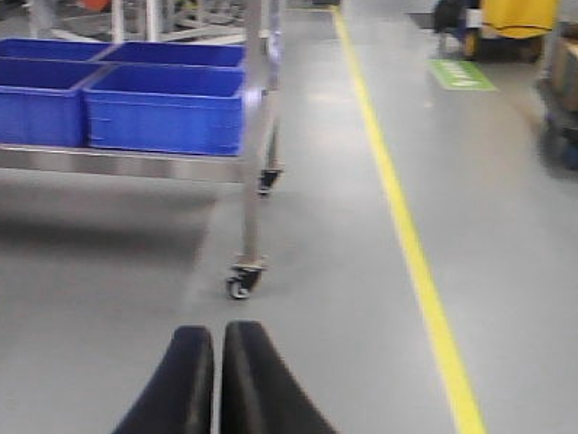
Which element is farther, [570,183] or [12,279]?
[570,183]

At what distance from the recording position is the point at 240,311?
191.0 centimetres

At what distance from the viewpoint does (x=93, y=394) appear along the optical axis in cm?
157.4

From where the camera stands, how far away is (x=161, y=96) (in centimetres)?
178.0

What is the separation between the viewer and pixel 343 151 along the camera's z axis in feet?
10.078

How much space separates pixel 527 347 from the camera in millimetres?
1659

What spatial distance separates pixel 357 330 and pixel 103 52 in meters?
1.130

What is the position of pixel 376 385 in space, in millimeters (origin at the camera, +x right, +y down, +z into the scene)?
(197, 382, 1675)

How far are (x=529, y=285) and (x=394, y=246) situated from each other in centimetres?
48.8

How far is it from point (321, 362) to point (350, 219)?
0.811 meters

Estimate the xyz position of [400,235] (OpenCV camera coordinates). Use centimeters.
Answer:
(35.8, 6.1, 237.8)

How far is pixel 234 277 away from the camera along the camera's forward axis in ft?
6.422

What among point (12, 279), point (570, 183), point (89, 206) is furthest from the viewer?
point (570, 183)

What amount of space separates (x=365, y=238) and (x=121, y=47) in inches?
38.66

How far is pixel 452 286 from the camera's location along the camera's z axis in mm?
2098

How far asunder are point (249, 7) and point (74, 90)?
0.504 m

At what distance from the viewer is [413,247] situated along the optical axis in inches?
90.78

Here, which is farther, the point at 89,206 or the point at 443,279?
the point at 89,206

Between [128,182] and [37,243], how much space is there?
54.9cm

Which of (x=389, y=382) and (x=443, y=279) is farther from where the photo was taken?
(x=443, y=279)

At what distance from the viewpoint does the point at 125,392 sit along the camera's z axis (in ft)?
5.208

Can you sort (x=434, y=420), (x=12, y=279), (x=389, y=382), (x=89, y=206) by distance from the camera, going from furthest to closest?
1. (x=89, y=206)
2. (x=12, y=279)
3. (x=389, y=382)
4. (x=434, y=420)

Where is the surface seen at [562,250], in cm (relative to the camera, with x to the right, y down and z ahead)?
(75.9, 9.2, 210.4)
